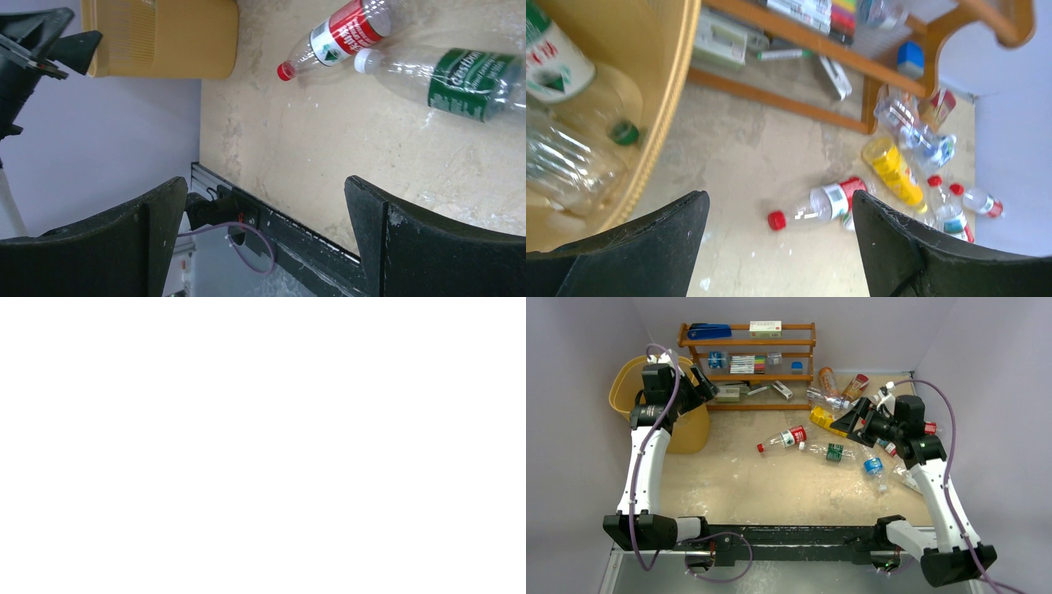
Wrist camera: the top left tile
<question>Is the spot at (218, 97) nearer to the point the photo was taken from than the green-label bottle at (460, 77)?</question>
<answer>No.</answer>
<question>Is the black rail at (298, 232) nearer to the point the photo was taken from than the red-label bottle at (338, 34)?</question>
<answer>No.</answer>
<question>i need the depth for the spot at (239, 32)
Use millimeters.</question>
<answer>648 mm.</answer>
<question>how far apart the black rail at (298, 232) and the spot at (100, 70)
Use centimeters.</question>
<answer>49.7 cm.</answer>
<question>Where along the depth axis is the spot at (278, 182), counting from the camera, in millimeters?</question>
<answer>576 mm.</answer>
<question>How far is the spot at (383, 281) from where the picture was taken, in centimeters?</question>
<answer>10.1 cm.</answer>
